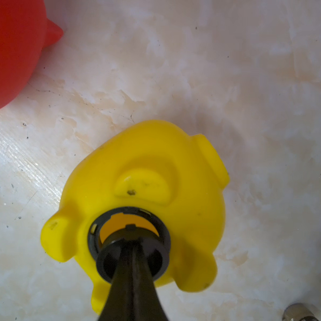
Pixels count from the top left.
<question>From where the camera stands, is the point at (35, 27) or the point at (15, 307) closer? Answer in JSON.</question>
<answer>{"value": "point at (35, 27)"}</answer>
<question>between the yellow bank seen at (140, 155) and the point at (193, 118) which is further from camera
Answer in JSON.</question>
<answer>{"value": "point at (193, 118)"}</answer>
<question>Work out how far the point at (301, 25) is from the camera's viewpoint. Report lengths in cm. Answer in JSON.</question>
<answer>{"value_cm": 20.6}</answer>
